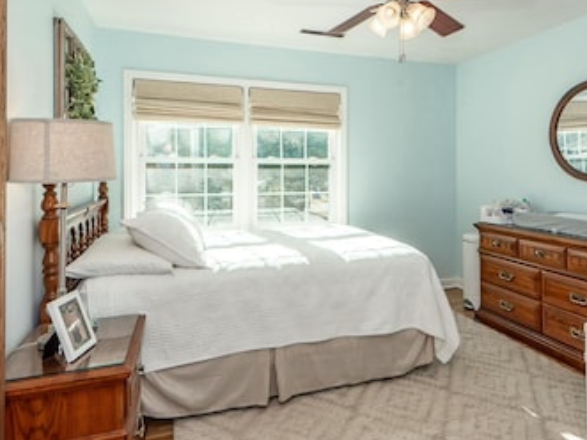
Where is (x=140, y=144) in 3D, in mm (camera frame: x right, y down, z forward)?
(-1347, -699, 4240)

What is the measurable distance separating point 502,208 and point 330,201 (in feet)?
5.65

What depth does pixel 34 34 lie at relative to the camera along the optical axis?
7.23 feet

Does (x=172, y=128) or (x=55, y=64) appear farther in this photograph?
(x=172, y=128)

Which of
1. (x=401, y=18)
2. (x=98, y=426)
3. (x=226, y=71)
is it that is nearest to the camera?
(x=98, y=426)

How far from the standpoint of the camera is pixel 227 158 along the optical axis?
4485 millimetres

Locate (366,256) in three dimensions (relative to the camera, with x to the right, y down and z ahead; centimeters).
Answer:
(46, 21, 279)

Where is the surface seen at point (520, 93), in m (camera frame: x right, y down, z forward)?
(2.14, -1.19, 4.02)

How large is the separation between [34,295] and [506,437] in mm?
2312

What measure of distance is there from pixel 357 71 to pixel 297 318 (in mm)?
3046

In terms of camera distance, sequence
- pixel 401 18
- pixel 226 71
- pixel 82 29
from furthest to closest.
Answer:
pixel 226 71 > pixel 82 29 > pixel 401 18

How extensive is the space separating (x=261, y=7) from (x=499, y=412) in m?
3.06

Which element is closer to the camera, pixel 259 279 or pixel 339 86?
pixel 259 279

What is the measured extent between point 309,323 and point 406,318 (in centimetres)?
62

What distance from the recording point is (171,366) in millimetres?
2372

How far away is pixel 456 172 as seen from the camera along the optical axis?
16.4 feet

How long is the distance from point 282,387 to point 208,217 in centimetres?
226

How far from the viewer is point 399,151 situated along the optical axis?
4874mm

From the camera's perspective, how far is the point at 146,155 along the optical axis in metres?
4.27

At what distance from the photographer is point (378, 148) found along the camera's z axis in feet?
15.8

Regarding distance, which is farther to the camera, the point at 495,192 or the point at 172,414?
the point at 495,192

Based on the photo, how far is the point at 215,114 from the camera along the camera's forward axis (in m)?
4.30

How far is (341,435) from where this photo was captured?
7.48ft
